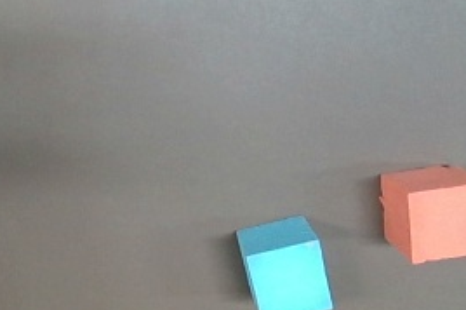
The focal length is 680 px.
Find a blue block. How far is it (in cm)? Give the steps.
Position in the image: (280, 251)
Opposite edges: (248, 278), (323, 260)
Size in pixels = sqrt((323 - 248)**2 + (278 - 260)**2) = 77 px
Physical size ~ 6.0 cm
Depth = focal length * physical size / size in pixels = 680 * 6.0 / 77 = 53.0 cm
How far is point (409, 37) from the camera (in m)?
0.547
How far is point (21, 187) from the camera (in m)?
0.568
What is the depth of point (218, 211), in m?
0.576
